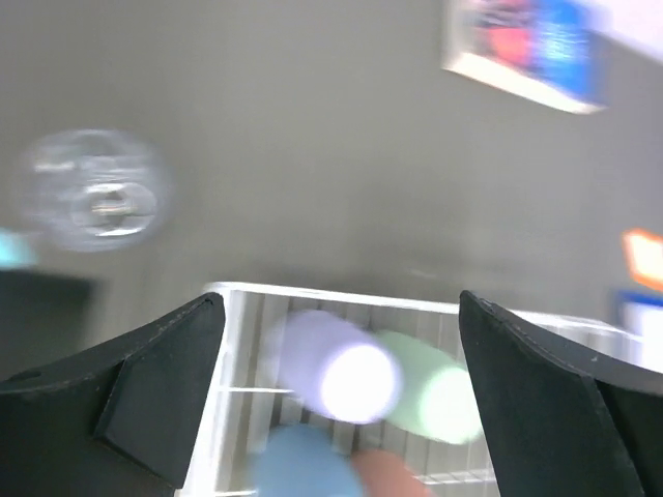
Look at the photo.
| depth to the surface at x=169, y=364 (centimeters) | 10 |
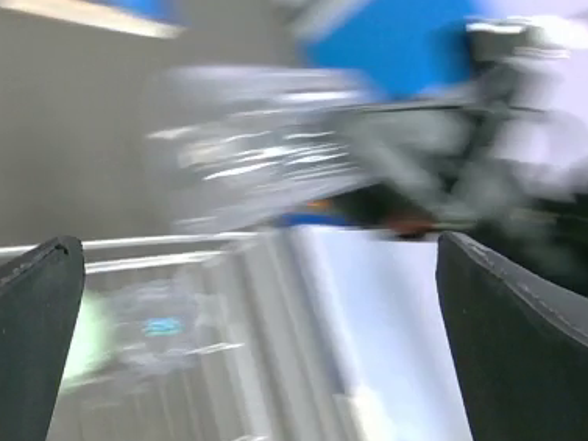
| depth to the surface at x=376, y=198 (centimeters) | 34 |
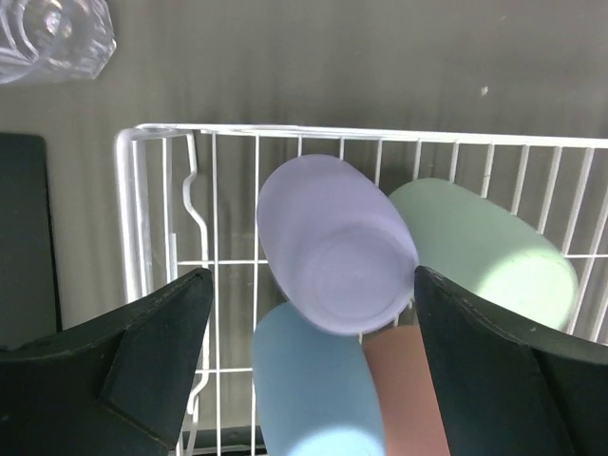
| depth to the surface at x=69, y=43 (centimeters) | 24 |
